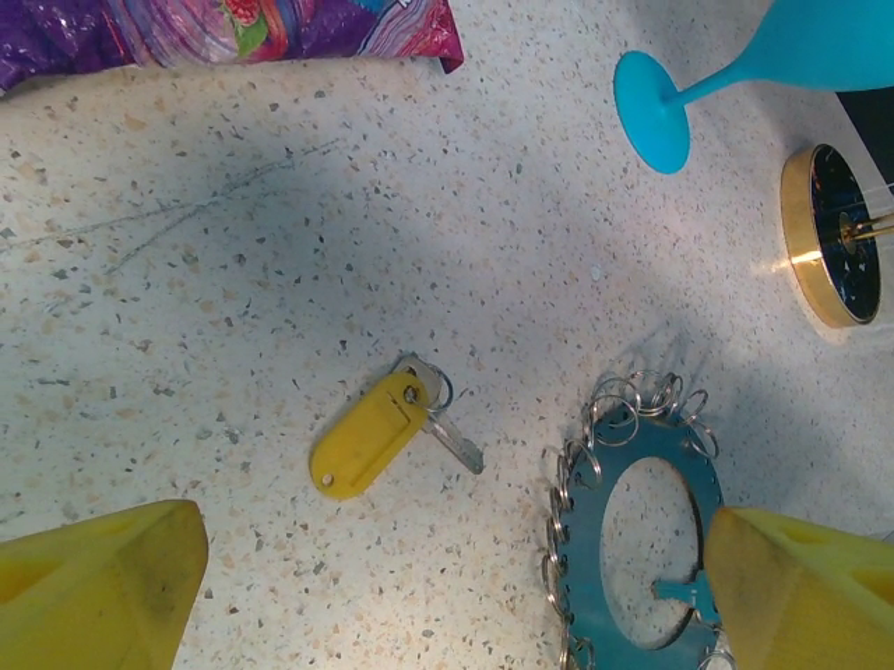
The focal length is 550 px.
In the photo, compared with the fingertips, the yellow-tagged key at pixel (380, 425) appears higher.
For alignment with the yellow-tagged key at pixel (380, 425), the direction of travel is left.
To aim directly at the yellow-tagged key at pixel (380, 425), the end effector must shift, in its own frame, down.
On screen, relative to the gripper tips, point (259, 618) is lower.
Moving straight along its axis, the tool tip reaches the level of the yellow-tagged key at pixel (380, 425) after 0.077m.
